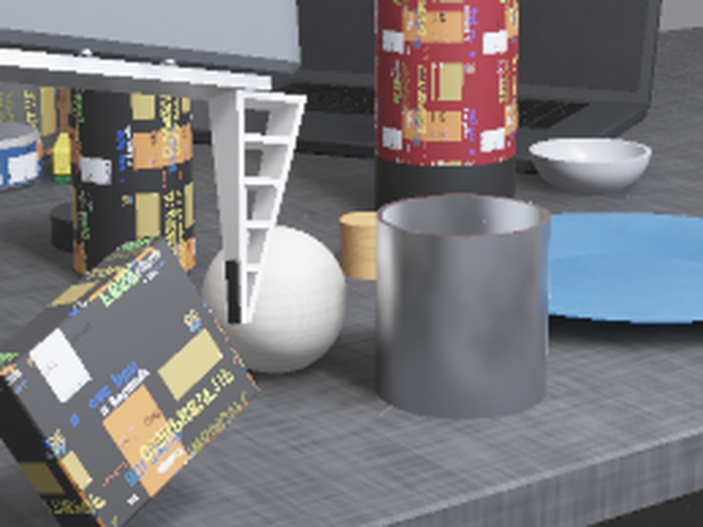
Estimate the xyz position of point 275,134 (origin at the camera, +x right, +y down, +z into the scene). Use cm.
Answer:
(-2.9, -4.9, 65.2)

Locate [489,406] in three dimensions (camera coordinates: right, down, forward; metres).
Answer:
(0.059, 0.061, 0.729)

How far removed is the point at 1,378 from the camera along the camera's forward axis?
1.796 feet

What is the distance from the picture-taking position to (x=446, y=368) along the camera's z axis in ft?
2.375

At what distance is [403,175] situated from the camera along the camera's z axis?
103.6 cm

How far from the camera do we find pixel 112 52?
58.0 centimetres

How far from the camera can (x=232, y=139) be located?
24.80 inches

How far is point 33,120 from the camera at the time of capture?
122.1 centimetres

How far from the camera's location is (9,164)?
44.61 inches

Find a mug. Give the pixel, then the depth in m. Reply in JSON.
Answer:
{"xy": [462, 305], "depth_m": 0.716}

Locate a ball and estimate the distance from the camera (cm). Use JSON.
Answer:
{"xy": [283, 305], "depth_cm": 75.1}

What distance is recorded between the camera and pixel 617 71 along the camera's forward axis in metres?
1.385
